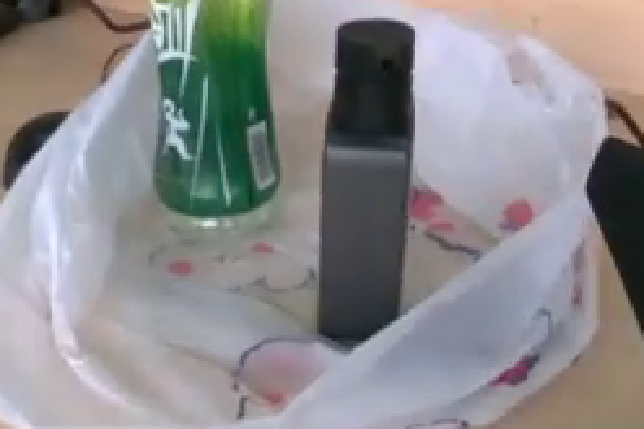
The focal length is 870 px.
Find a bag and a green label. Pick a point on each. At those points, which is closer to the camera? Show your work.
Bag: pixel (141, 344), depth ≈ 37.3 cm
Green label: pixel (216, 136), depth ≈ 44.1 cm
Comparison: 37.3 < 44.1
Closer to the camera: bag
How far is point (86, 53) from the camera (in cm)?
73.2
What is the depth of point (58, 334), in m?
0.362
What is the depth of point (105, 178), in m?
0.432
